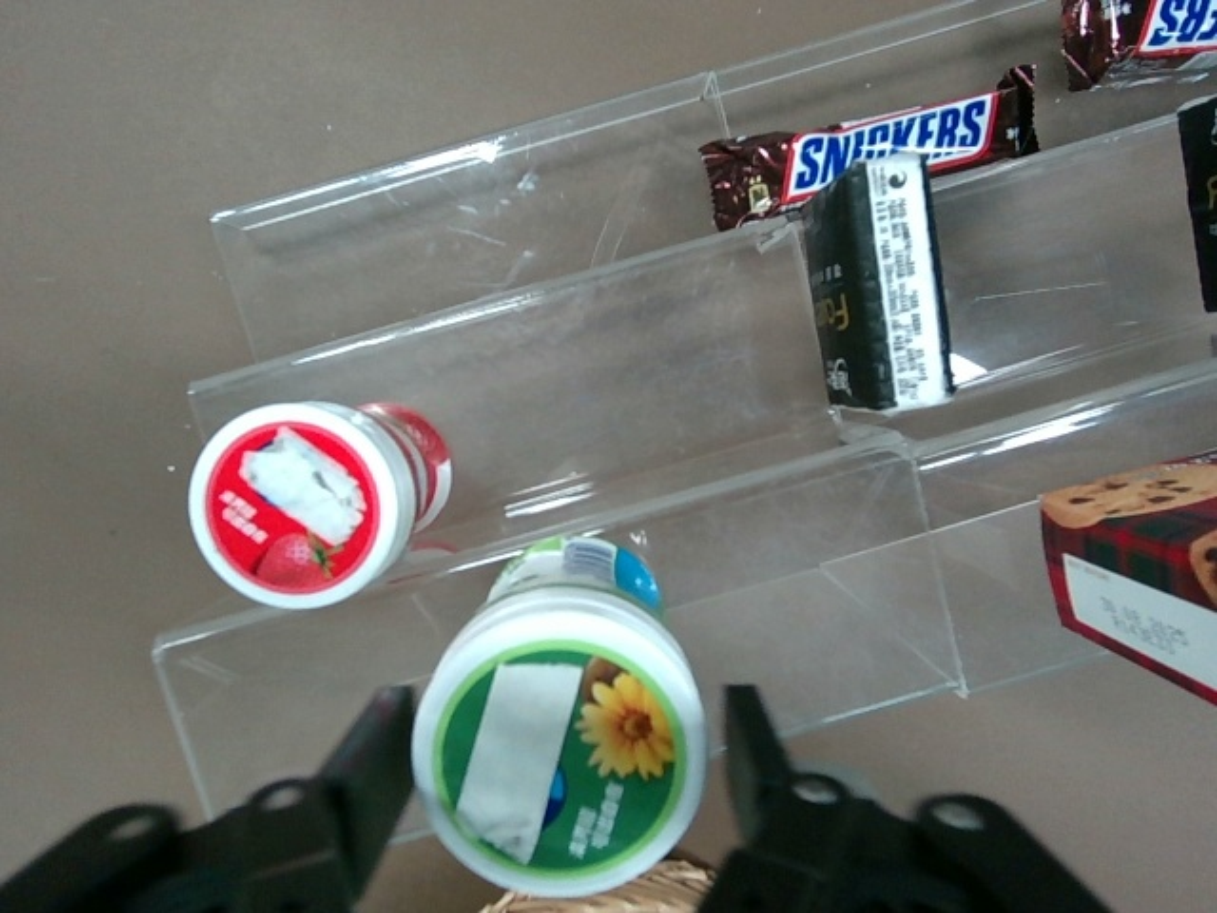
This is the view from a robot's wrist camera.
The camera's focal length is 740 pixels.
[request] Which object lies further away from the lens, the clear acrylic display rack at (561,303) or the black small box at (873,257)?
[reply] The clear acrylic display rack
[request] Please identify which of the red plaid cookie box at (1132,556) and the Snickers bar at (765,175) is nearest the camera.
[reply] The red plaid cookie box
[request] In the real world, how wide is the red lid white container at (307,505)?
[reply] 5.2 centimeters
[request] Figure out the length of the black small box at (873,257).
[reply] 7.3 centimeters
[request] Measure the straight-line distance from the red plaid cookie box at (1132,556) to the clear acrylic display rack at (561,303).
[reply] 19.5 centimeters
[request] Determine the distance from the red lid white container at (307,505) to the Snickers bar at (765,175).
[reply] 22.9 centimeters
